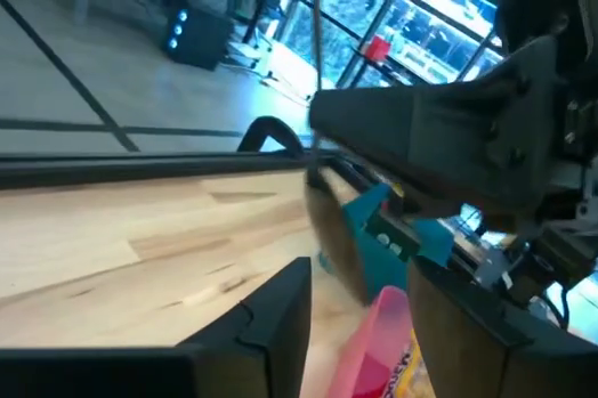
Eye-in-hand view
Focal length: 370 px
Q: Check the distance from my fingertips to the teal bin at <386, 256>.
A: About 0.264 meters straight-line.
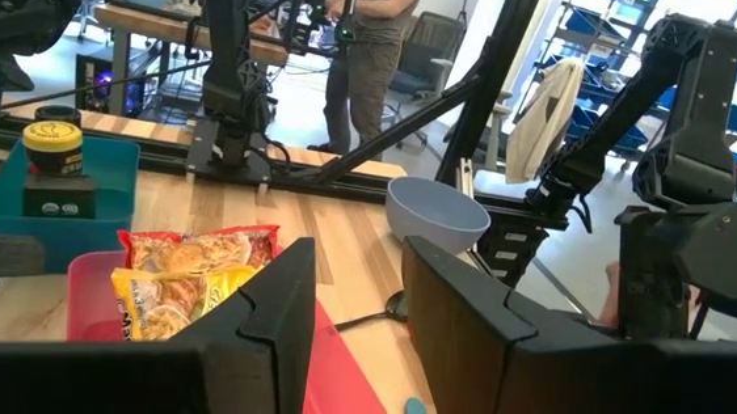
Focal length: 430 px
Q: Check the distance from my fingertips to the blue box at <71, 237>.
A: About 0.366 meters straight-line.
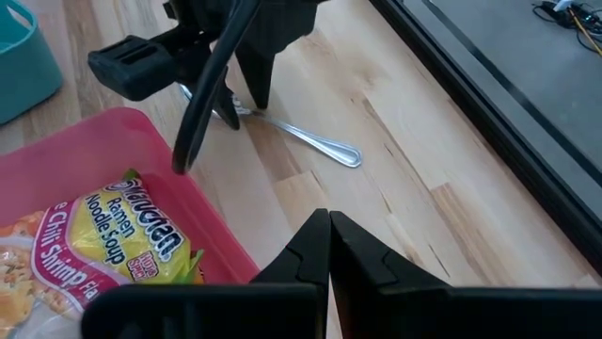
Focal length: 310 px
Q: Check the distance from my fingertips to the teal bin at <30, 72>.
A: About 0.278 meters straight-line.
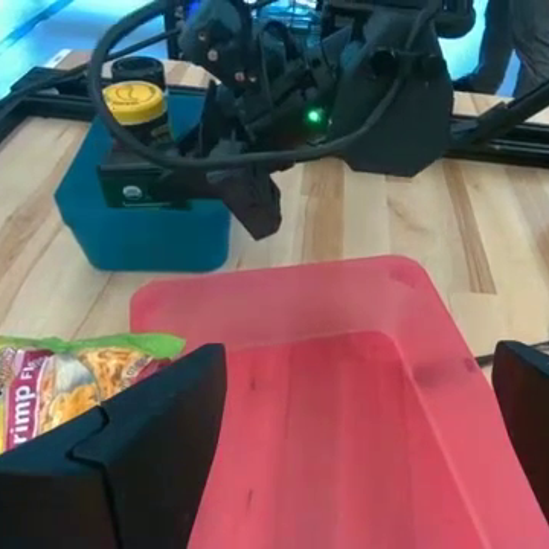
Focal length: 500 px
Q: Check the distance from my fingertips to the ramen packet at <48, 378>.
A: About 0.199 meters straight-line.
